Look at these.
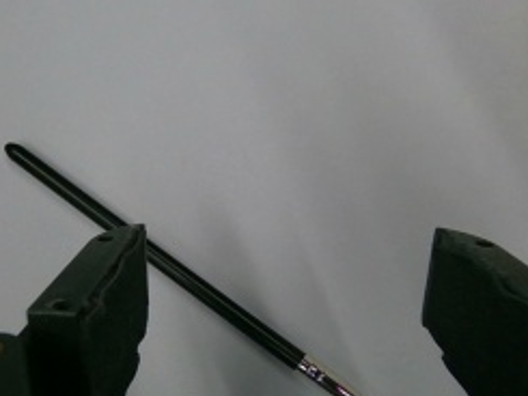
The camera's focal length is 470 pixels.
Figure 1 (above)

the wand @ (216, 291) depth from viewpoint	139 mm
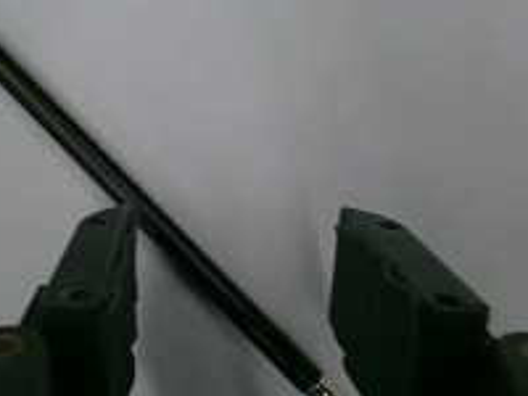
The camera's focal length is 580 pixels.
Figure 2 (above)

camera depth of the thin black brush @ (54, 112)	114 mm
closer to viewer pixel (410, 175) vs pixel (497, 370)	pixel (497, 370)
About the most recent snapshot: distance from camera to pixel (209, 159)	118 mm
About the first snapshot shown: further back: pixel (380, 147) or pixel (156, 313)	pixel (380, 147)
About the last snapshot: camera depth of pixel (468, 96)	127 mm
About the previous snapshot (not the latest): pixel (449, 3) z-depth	177 mm
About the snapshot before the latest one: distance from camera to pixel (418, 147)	159 mm
